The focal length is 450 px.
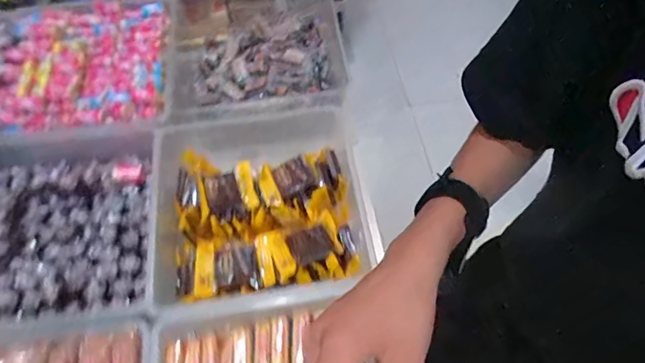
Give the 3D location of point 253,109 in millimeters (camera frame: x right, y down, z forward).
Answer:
(-109, -114, 720)

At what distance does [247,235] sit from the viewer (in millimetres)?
685

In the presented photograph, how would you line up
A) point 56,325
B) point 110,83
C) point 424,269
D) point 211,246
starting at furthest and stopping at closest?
point 110,83 > point 211,246 > point 56,325 > point 424,269

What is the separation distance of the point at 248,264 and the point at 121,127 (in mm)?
296

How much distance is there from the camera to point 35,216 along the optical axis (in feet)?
2.192

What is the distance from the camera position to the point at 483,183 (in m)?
0.393

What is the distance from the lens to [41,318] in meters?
0.569

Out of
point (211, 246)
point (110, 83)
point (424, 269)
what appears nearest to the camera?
point (424, 269)

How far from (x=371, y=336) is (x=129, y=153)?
554mm

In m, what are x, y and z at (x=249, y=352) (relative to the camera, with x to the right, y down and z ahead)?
(-0.085, 0.200, 0.532)

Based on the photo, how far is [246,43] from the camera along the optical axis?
32.91 inches

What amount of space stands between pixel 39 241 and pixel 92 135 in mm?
172

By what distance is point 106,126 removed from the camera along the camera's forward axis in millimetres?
695

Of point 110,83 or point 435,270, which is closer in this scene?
point 435,270

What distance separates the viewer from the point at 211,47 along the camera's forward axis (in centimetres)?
89.3

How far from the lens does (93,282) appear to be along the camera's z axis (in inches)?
24.04

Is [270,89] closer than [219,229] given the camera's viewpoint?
No

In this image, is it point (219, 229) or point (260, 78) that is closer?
point (219, 229)

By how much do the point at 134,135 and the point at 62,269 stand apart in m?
0.217

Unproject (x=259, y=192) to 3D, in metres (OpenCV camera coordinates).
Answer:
(-0.102, 0.018, 0.734)

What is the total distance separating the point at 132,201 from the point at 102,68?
0.244 metres

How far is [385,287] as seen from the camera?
1.061 feet

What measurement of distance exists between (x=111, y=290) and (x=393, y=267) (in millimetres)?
441
